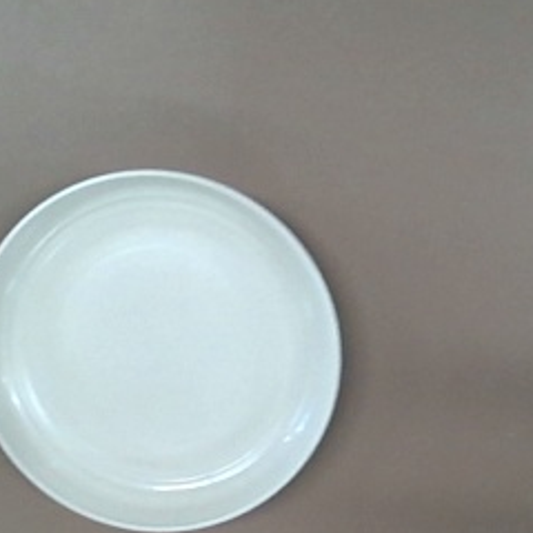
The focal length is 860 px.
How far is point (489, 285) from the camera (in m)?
0.47
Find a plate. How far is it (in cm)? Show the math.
Pixel: (158, 347)
Edges: (155, 172), (155, 529)
Size in pixels = 529 − 172 = 357 px
Physical size ≈ 19.9 cm
Distance = focal length × physical size / size in pixels = 860 × 19.9 / 357 = 47.9 cm
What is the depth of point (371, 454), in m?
0.49
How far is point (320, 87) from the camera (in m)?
0.45
